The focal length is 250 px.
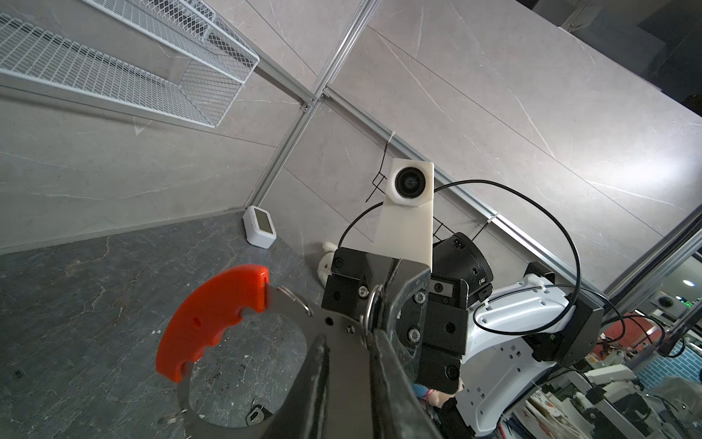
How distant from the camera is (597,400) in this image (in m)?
0.667

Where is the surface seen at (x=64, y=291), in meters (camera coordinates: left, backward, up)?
(0.415, -0.356, -0.114)

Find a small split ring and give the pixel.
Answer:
[374, 307]

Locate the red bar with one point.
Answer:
(212, 319)

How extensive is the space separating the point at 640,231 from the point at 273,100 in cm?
103.3

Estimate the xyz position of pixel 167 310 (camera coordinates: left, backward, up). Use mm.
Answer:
(318, -426, -166)

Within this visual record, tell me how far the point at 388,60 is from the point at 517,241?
0.627 meters

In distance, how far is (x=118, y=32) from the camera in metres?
0.331

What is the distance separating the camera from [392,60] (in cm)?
75.5

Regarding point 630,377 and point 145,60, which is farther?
point 630,377

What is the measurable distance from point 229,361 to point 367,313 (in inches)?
17.37

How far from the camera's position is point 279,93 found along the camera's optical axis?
0.677m

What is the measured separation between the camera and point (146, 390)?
0.329 meters

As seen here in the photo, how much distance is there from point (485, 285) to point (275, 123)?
27.07 inches

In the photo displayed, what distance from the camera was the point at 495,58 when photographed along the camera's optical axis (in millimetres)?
690

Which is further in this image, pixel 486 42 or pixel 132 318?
pixel 486 42

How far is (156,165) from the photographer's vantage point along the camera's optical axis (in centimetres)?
49.6

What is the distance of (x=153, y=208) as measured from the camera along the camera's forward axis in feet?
1.799

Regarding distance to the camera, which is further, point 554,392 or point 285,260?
point 554,392
